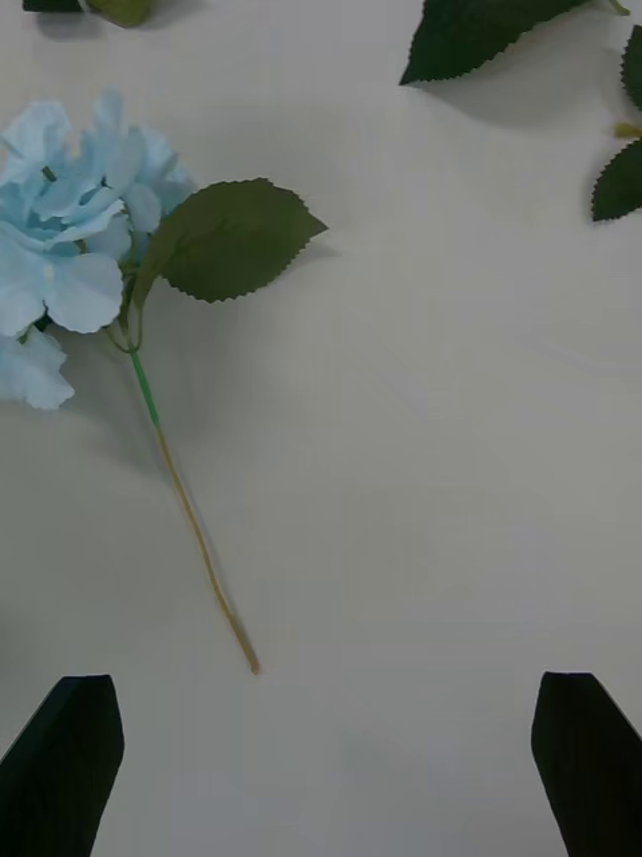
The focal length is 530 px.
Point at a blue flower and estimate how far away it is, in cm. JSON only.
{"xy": [34, 370], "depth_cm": 24.5}
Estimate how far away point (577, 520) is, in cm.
27.6
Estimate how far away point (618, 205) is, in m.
0.27
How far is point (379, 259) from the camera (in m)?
0.29
